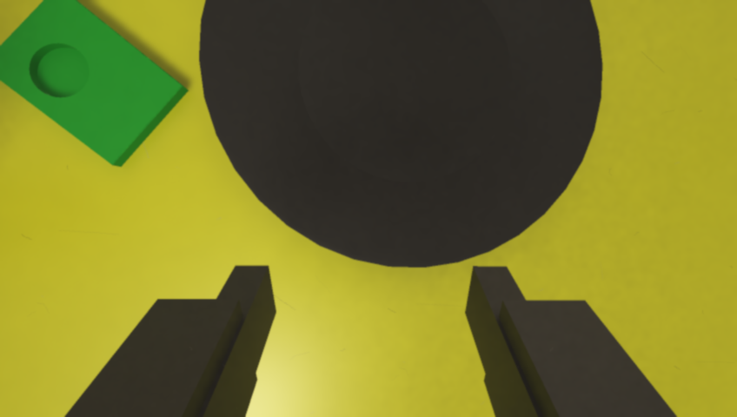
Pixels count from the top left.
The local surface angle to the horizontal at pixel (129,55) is 0 deg.
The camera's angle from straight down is 7 deg.
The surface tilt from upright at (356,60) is 90 deg.
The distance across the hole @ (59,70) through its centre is 1 in.
